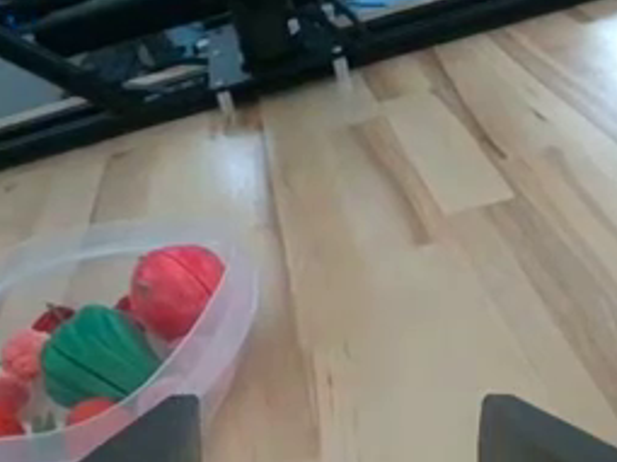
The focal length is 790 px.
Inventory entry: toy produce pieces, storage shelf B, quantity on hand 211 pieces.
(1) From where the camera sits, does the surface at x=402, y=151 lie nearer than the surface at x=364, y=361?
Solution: nope
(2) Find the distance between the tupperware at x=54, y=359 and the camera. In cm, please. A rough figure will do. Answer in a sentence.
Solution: It's 32cm away.
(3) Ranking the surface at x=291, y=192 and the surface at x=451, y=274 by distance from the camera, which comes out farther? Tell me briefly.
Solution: The surface at x=291, y=192, by depth.
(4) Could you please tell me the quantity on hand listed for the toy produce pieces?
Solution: The listed quantity on hand is 211 pieces.
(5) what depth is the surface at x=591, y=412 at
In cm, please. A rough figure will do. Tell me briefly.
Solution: 29cm.
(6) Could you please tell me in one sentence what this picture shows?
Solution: It shows a translucent container of red, pink and green toy-like produce on a wooden surface, with dark gripper fingers at the bottom edge.
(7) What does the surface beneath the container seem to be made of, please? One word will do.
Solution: Wood
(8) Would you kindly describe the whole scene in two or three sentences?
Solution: A light wooden surface fills most of the view, with a clear container at the left holding several rounded red and pink items and a green one. Black bars and other dark equipment run across the top. Two dark gripper fingers reach in from the bottom edge.
